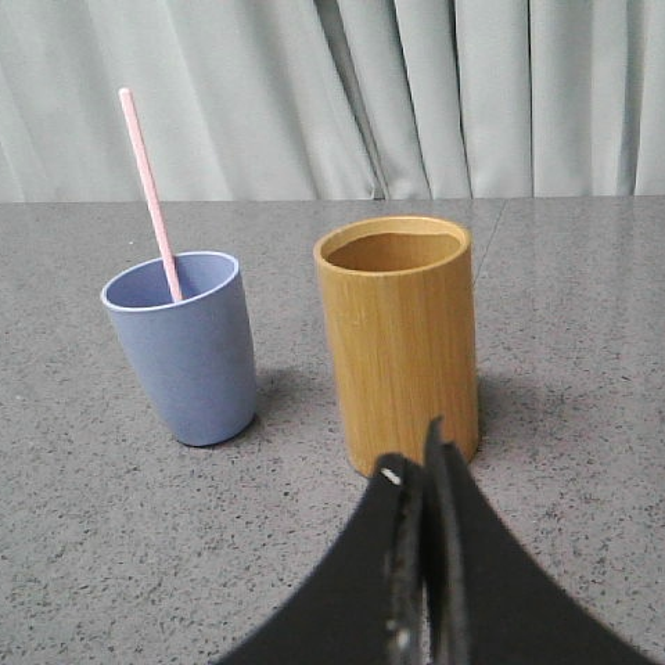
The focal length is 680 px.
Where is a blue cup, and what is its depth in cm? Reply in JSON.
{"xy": [187, 347], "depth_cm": 38.6}
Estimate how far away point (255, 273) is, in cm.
66.9
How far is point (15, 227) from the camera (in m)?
0.867
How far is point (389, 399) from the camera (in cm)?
35.2
